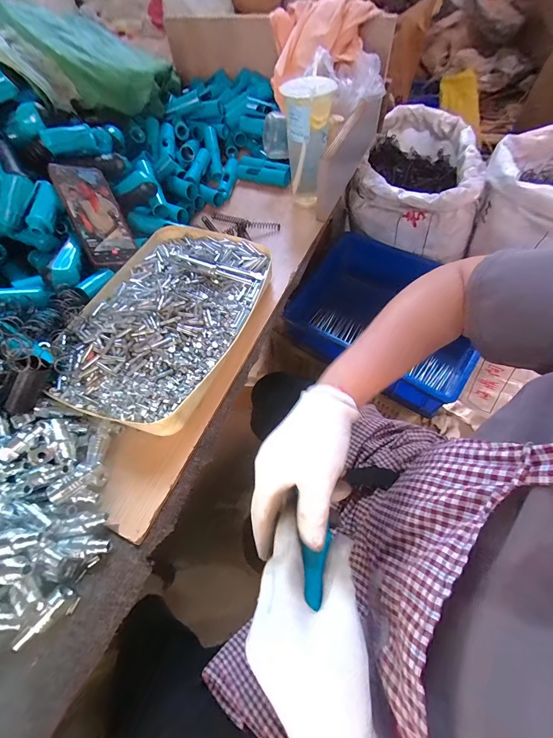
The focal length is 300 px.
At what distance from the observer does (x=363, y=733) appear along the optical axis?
7.30 inches

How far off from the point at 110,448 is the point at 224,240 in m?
0.357

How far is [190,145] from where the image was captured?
652 millimetres

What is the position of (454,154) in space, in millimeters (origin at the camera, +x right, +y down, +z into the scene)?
(497, -601, 850)

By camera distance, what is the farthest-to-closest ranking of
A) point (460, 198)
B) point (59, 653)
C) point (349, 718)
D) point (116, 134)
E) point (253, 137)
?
1. point (253, 137)
2. point (460, 198)
3. point (116, 134)
4. point (59, 653)
5. point (349, 718)

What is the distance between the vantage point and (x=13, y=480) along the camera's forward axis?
31.9 cm

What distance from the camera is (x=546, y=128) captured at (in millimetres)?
785

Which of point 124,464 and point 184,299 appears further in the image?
point 184,299

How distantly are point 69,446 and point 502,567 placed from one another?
388 mm

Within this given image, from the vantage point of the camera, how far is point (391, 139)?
0.955m

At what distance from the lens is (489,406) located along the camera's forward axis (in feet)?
3.048

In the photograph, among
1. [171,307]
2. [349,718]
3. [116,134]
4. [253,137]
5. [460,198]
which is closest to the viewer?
[349,718]

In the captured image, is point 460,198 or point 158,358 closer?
point 158,358

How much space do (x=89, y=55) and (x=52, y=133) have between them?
189 mm

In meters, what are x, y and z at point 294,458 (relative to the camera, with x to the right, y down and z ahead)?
(0.015, 0.073, 0.250)

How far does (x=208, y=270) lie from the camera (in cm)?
45.4

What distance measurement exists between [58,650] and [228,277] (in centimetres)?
45.1

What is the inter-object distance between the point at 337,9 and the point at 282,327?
0.636 meters

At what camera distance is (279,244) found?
23.43 inches

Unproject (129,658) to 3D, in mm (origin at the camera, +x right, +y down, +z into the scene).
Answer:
(-214, 423, 443)

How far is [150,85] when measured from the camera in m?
0.580

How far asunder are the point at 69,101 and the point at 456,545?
80.3 cm
